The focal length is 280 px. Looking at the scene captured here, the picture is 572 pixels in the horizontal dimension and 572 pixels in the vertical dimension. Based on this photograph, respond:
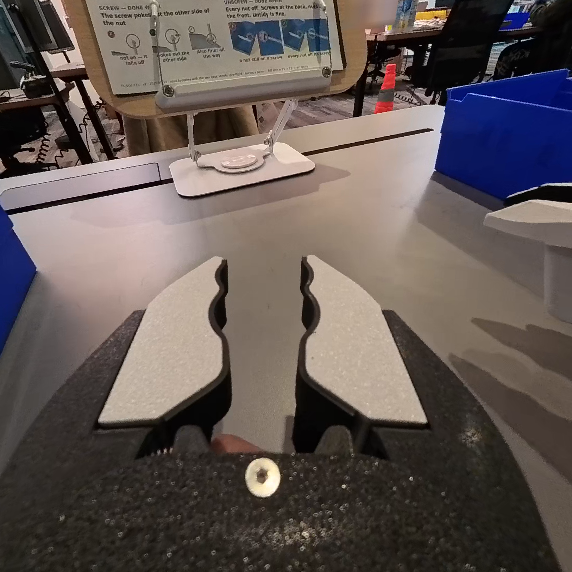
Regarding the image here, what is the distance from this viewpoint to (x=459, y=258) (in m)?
0.285

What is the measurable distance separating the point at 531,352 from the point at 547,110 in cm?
24.1

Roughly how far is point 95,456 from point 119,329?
0.037 m

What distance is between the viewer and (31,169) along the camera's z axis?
2070 millimetres

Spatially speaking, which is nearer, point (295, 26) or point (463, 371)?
point (463, 371)

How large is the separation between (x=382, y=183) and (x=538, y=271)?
21.6 cm

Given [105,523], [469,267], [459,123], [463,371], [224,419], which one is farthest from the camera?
[459,123]

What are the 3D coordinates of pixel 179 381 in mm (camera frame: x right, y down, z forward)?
(-27, 23, 69)

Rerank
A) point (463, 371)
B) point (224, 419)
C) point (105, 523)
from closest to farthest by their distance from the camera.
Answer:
point (105, 523)
point (224, 419)
point (463, 371)

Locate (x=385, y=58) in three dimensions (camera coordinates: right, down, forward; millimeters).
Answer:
(1406, -3275, 4133)

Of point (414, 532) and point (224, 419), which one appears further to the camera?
point (224, 419)

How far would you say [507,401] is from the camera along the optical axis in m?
0.184

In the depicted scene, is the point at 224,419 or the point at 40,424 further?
the point at 224,419

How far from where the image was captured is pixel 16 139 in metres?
1.893

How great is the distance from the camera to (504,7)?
2.139 m

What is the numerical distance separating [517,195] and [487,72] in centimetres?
521.6

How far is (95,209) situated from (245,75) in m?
0.272

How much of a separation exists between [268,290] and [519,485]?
0.214m

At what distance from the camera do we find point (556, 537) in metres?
0.139

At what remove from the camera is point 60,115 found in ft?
6.353

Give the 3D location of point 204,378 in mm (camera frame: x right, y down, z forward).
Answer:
(-21, 23, 70)

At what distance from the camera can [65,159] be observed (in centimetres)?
256.0

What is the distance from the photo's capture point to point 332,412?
69 millimetres
